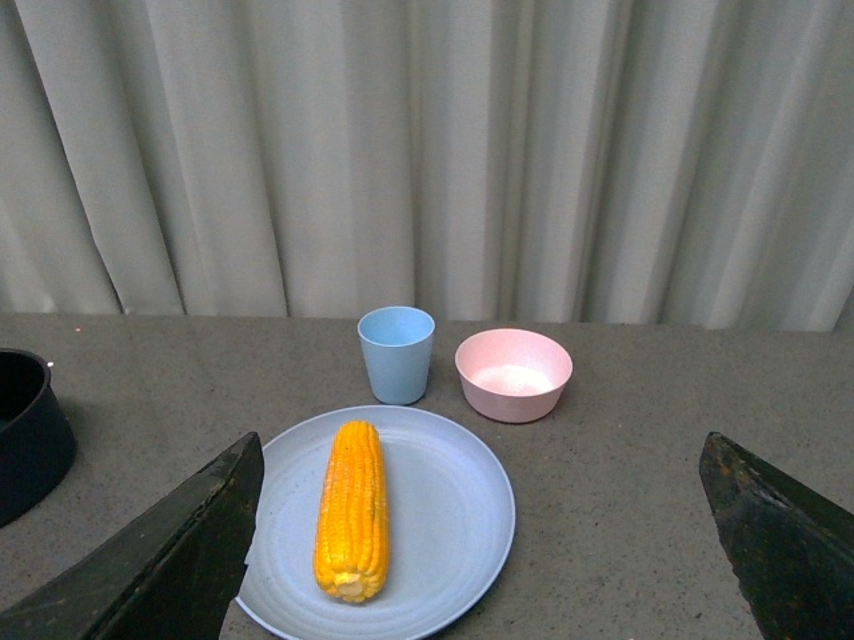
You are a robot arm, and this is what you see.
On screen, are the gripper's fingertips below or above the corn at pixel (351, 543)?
above
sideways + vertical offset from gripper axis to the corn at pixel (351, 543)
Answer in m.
left 0.06 m, then down 0.23 m
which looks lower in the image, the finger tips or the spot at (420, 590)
the spot at (420, 590)
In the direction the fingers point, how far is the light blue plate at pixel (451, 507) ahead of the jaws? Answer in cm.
22 cm
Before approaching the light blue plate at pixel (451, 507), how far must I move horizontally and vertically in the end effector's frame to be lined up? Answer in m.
right 0.01 m, then down 0.27 m
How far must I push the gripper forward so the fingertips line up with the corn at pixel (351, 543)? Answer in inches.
6 in
